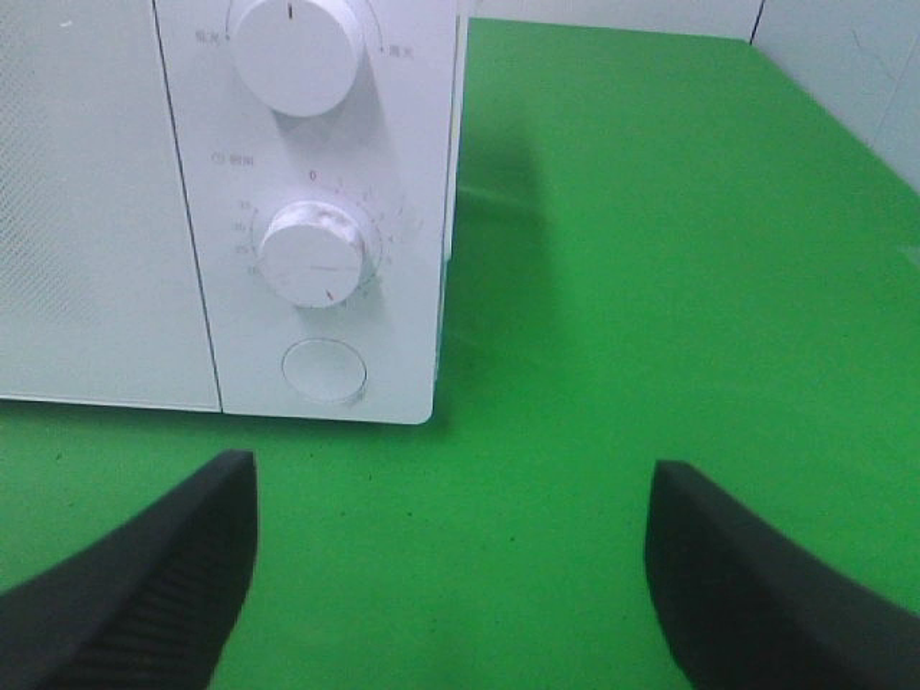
1. Which is closer to the robot gripper's fingertips: the timer knob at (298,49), or the round button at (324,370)?
the timer knob
2. Which direction on screen, down or up, brings the timer knob to the microwave at (227,171)?
down
3. Right or left — which way should the gripper go to back away from the microwave at (227,171)?
right
